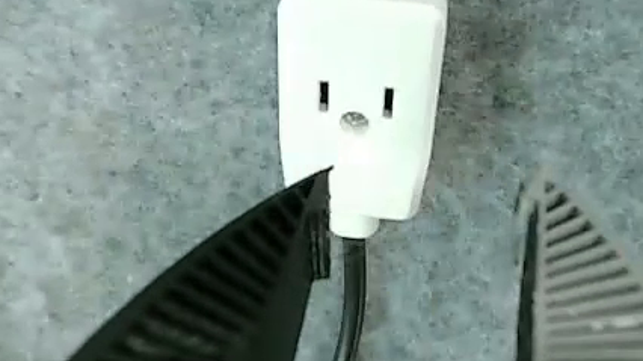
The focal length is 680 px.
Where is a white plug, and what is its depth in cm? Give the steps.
Pixel: (359, 27)
Endpoints: (280, 95), (435, 108)
Apparent size = sqrt((435 - 280)^2 + (108 - 95)^2) = 156 px
Real size ≈ 2.8 cm
Distance = focal length * real size / apparent size = 680 * 2.8 / 156 = 12.2 cm
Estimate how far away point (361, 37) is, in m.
0.117
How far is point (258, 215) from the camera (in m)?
0.112
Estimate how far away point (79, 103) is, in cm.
15.4
